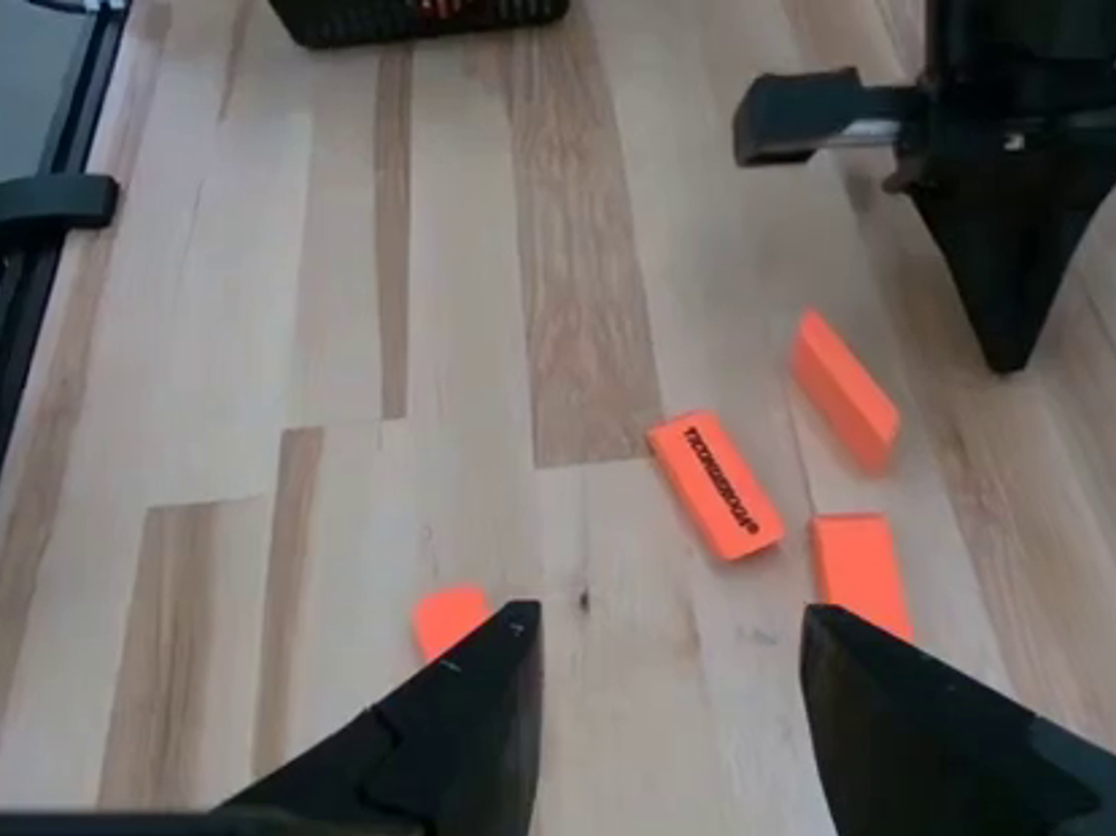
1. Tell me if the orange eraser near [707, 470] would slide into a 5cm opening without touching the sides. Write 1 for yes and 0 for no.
1
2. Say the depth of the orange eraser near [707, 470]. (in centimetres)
27.9cm.
